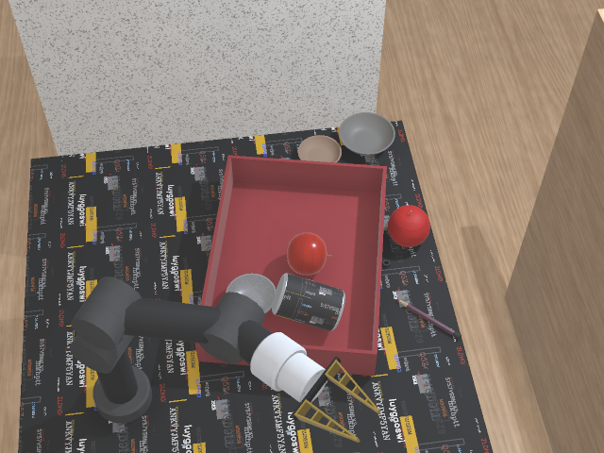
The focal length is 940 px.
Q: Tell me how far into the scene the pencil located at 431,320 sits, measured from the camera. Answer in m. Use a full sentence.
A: The estimated depth of the pencil located at 431,320 from the camera is 1.64 m.
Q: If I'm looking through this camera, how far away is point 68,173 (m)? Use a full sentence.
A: The depth of point 68,173 is 1.85 m.
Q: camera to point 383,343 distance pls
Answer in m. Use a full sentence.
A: The distance between the lens and point 383,343 is 1.62 m.
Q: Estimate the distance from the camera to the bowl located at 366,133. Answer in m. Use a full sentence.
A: From the lens, the bowl located at 366,133 is about 1.90 m away.
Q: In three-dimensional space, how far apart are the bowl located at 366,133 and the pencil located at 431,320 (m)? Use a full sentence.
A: The Euclidean distance from the bowl located at 366,133 to the pencil located at 431,320 measures 0.45 m.
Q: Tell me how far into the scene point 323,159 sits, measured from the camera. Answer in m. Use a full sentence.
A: From the viewpoint of this photo, point 323,159 is 1.86 m away.
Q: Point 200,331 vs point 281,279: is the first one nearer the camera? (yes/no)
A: yes
